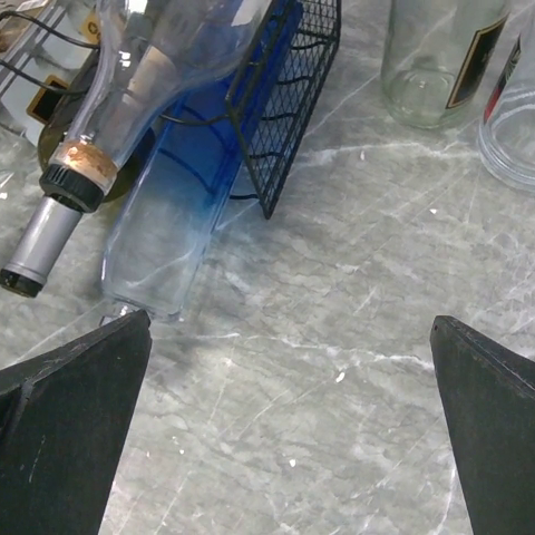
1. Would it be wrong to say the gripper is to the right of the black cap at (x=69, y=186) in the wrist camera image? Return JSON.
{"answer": "no"}
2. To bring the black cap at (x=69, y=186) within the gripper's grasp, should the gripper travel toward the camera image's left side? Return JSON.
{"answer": "yes"}
